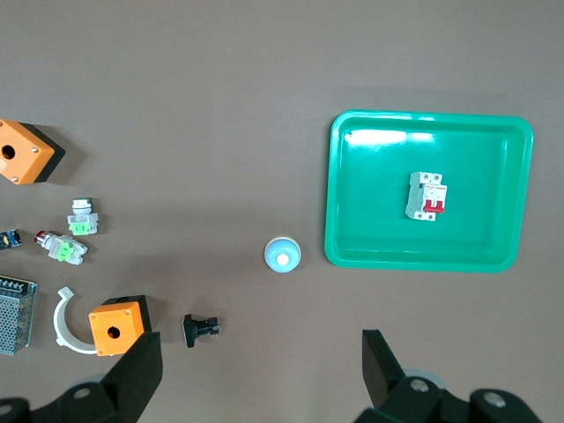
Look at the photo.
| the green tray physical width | 0.34 m. |
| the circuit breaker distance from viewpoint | 0.54 m. |
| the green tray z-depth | 0.60 m. |
